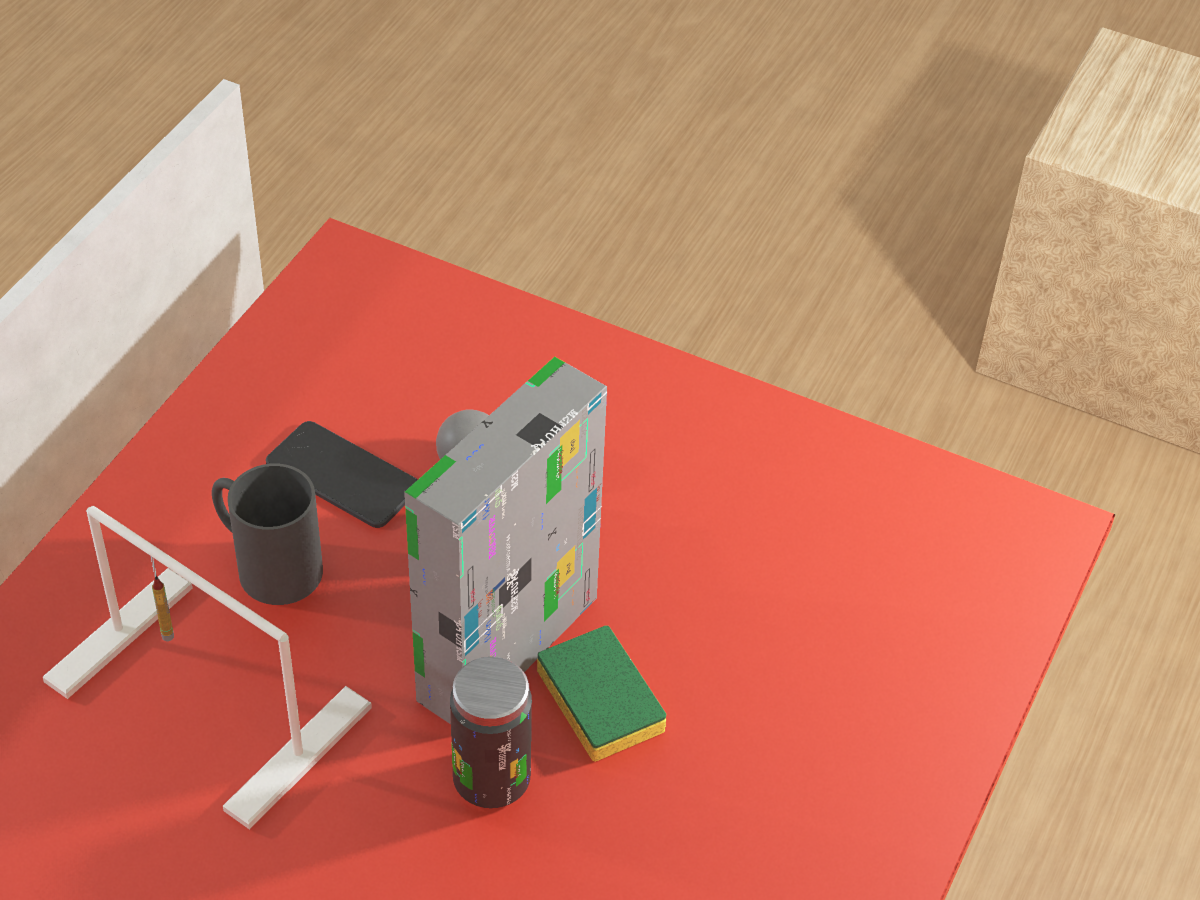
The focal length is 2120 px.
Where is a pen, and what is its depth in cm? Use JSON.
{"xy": [162, 610], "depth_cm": 185.2}
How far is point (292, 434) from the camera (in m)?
2.120
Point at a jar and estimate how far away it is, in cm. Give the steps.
Position in the image: (491, 732)
Endpoints: (451, 732), (530, 732)
Apparent span = 530 - 451 = 79 px
Actual span ≈ 6.6 cm
Distance from the camera = focal length * actual span / apparent span = 2120 * 6.6 / 79 = 177.1 cm
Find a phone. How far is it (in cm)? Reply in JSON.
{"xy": [345, 473], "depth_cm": 208.8}
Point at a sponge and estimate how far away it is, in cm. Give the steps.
Position in the image: (601, 693)
Endpoints: (564, 715), (637, 670)
Apparent span = sqrt((637 - 564)^2 + (715 - 670)^2) = 86 px
Actual span ≈ 7.9 cm
Distance from the camera = focal length * actual span / apparent span = 2120 * 7.9 / 86 = 194.7 cm
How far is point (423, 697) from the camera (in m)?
1.905
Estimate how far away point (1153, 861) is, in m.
2.719
